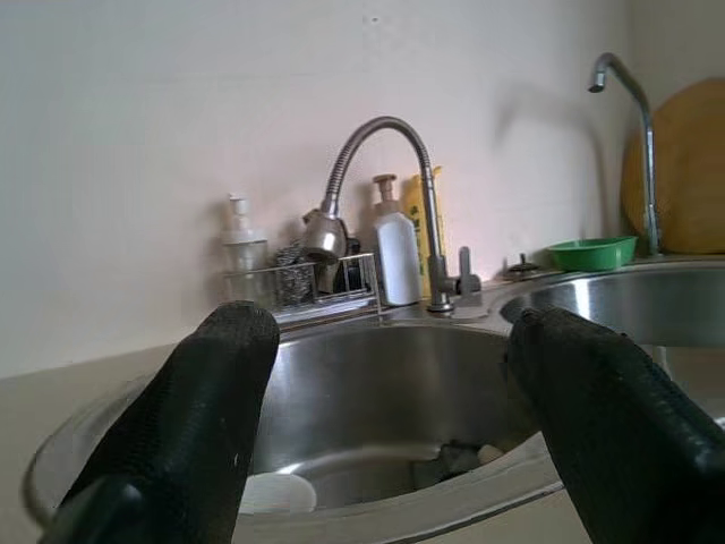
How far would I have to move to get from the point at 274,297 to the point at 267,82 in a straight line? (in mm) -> 298 mm
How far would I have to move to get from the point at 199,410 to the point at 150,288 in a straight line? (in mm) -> 588 mm
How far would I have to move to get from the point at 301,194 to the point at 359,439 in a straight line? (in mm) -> 340 mm
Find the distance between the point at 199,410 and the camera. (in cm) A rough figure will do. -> 6 cm
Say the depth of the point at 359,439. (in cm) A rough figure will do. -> 57 cm
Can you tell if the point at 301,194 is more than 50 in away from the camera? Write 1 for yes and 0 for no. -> 0
